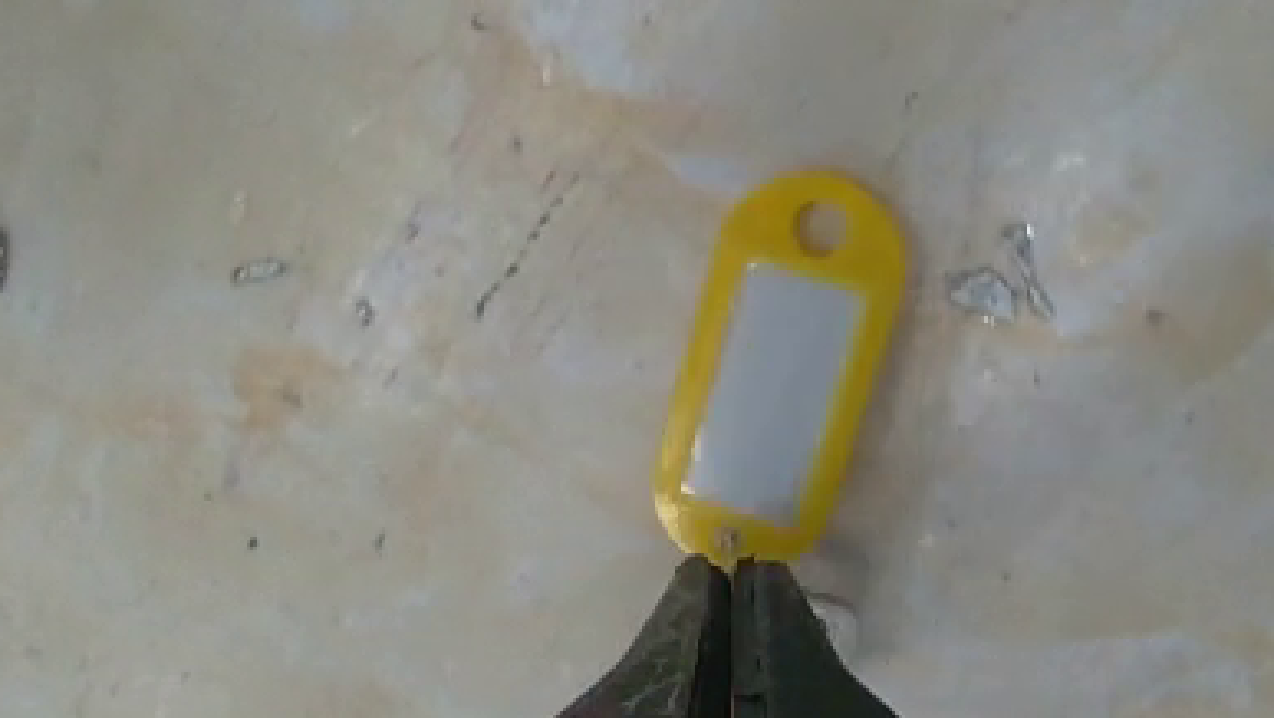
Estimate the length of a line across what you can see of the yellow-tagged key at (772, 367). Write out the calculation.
Actual span ≈ 2.2 cm
Edges: (690, 345), (868, 394)
Apparent span = √((868 - 690)² + (394 - 345)²) = 185 px
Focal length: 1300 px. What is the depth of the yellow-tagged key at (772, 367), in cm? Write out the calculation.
Distance from the camera = focal length · actual span / apparent span = 1300 · 2.2 / 185 = 15.5 cm
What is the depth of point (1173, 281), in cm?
15.1
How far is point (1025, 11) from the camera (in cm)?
14.0
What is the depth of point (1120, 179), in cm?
14.7
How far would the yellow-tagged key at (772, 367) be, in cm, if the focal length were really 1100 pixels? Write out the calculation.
Distance from the camera = focal length · actual span / apparent span = 1100 · 2.2 / 185 = 13.1 cm
